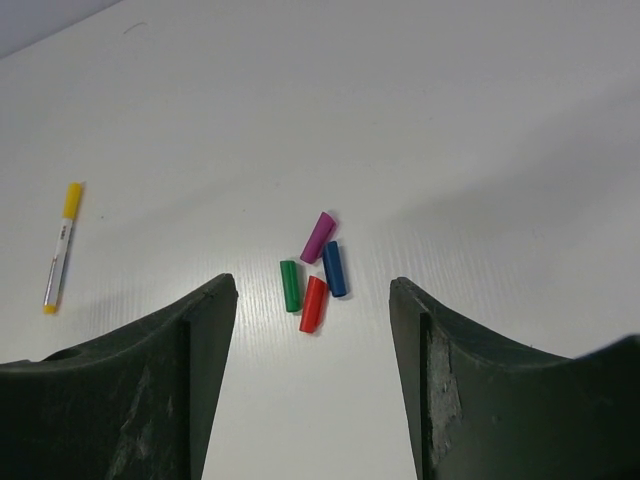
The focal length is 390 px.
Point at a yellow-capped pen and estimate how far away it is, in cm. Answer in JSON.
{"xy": [74, 192], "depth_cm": 42.0}
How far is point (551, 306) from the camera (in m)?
0.248
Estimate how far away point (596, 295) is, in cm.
24.2
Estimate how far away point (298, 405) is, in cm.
27.7
